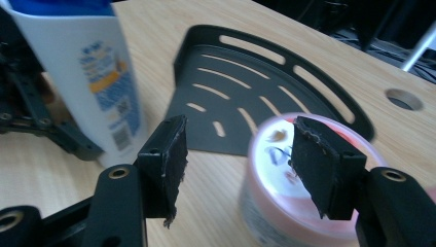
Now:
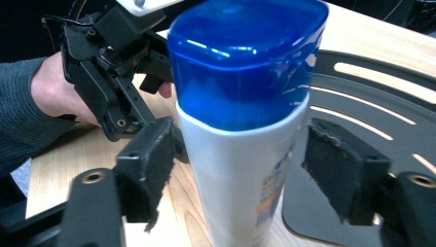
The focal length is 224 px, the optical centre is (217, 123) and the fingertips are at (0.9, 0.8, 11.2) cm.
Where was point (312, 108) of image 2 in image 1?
[200, 69]
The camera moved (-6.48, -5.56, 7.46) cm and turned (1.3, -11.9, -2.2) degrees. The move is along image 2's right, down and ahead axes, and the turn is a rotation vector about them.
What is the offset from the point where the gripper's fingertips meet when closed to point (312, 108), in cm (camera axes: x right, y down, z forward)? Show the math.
In image 1: (200, 69)
Lens distortion: small
Corrected for the turn = (200, 69) rotated by (-1.3, 11.9, 2.2) degrees = (249, 74)
Parallax in x = 249 - 312 = -63 px
Pixels from centre = 249 - 217 = 32 px
Depth = (focal length * move right - pixels from centre * move ahead) / parallax = (224 * (-6.48) - 32 * 7.46) / (-63) = (-1451.52 - 238.72) / (-63) = -1690.24 / (-63) = 26.8 cm
Right of the camera = (x - centre x) * depth / focal length = (312 - 217) * 26.8 / 224 = 11.4 cm
Down from the camera = (y - centre y) * depth / focal length = (108 - 123) * 26.8 / 224 = -1.8 cm
Offset = (right, down, depth) - fingertips = (11.4, -1.8, 26.8) - (0.9, 0.8, 11.2) = (10.5, -2.6, 15.6) cm
Between the fingers? no
